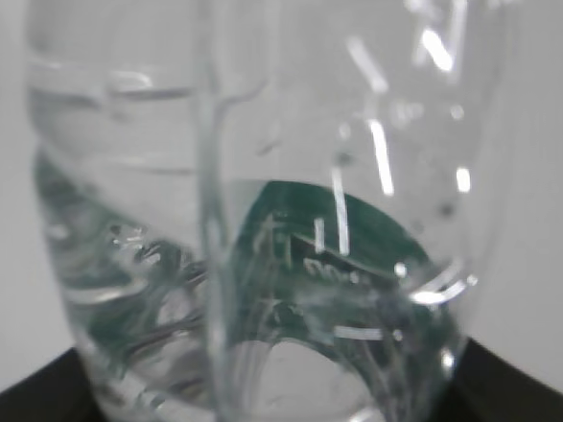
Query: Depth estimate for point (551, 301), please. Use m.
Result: 0.213 m.
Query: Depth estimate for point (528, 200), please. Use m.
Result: 0.219 m.
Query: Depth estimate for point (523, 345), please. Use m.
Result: 0.215 m.
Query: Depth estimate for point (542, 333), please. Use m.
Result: 0.213 m.
